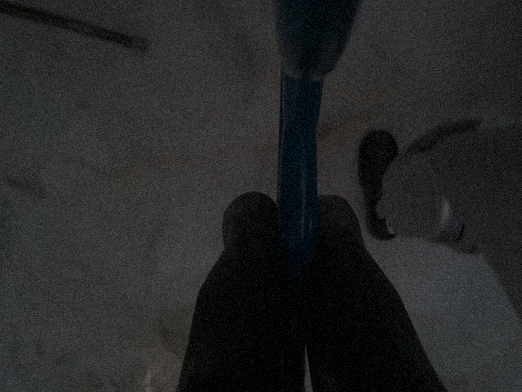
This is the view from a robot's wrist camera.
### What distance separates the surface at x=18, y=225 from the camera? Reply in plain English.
The surface at x=18, y=225 has a depth from the camera of 79.9 cm.

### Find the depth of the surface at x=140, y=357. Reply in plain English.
The distance from the camera to the surface at x=140, y=357 is 74.7 cm.

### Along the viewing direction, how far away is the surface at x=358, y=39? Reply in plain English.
The camera is separated from the surface at x=358, y=39 by 55.5 cm.

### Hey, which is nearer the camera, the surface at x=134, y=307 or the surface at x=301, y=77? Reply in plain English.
Of the two, the surface at x=134, y=307 and the surface at x=301, y=77, the one nearest the camera is the surface at x=301, y=77.

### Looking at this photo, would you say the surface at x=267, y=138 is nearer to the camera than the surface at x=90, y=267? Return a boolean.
True

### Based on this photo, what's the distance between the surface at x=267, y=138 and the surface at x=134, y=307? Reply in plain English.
The direct distance between the surface at x=267, y=138 and the surface at x=134, y=307 works out to 47.9 cm.

